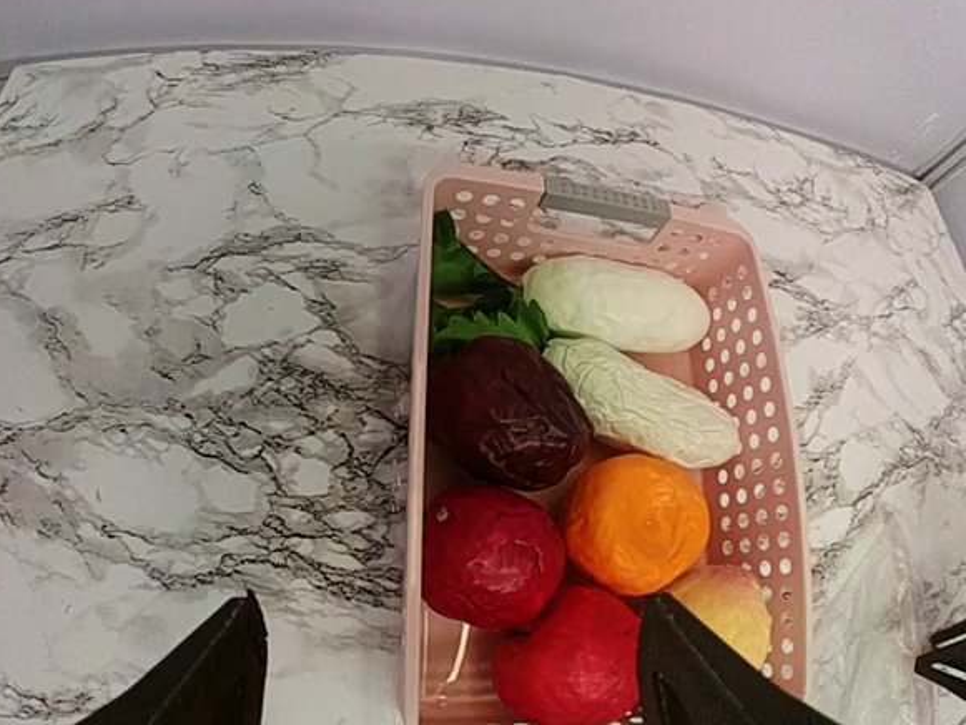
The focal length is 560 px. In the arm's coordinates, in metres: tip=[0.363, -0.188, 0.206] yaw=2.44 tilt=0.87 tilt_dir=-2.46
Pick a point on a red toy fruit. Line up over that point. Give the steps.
Red toy fruit: pixel (494, 559)
Where the gripper would land: (370, 590)
Offset right in the picture ≈ 0.047 m
Offset up in the picture ≈ 0.015 m
Picture right, in the arm's axes = (cos(yaw), sin(yaw)) = (cos(2.44), sin(2.44)) = (-0.764, 0.645)
Picture up, in the arm's axes = (-sin(yaw), cos(yaw)) = (-0.645, -0.764)
Move = offset right × picture right + offset up × picture up = 0.047 × (-0.764, 0.645) + 0.015 × (-0.645, -0.764) = (-0.046, 0.019) m
New position = tip + move = (0.363, -0.188) + (-0.046, 0.019) = (0.317, -0.169) m
Distance to move = √((-0.046)² + 0.019²) = 0.050 m
Lined up already (within 0.02 m)? 0.050 ≥ 0.02, so no
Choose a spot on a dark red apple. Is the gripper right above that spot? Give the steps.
Dark red apple: pixel (564, 674)
Where the gripper would land: (370, 590)
Offset right in the picture ≈ 0.076 m
Offset up in the picture ≈ -0.038 m
Picture right, in the arm's axes = (cos(yaw), sin(yaw)) = (cos(2.44), sin(2.44)) = (-0.764, 0.645)
Picture up, in the arm's axes = (-sin(yaw), cos(yaw)) = (-0.645, -0.764)
Move = offset right × picture right + offset up × picture up = 0.076 × (-0.764, 0.645) + (-0.038) × (-0.645, -0.764) = (-0.034, 0.078) m
New position = tip + move = (0.363, -0.188) + (-0.034, 0.078) = (0.329, -0.110) m
Distance to move = √((-0.034)² + 0.078²) = 0.085 m
Lined up (within 0.02 m)? 0.085 ≥ 0.02, so no
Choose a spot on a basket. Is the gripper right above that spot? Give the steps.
Basket: pixel (754, 493)
Where the gripper would land: (370, 590)
Offset right in the picture ≈ 0.212 m
Offset up in the picture ≈ 0.040 m
Picture right, in the arm's axes = (cos(yaw), sin(yaw)) = (cos(2.44), sin(2.44)) = (-0.764, 0.645)
Picture up, in the arm's axes = (-sin(yaw), cos(yaw)) = (-0.645, -0.764)
Move = offset right × picture right + offset up × picture up = 0.212 × (-0.764, 0.645) + 0.040 × (-0.645, -0.764) = (-0.188, 0.106) m
New position = tip + move = (0.363, -0.188) + (-0.188, 0.106) = (0.175, -0.082) m
Distance to move = √((-0.188)² + 0.106²) = 0.216 m
Lined up (within 0.02 m)? 0.216 ≥ 0.02, so no
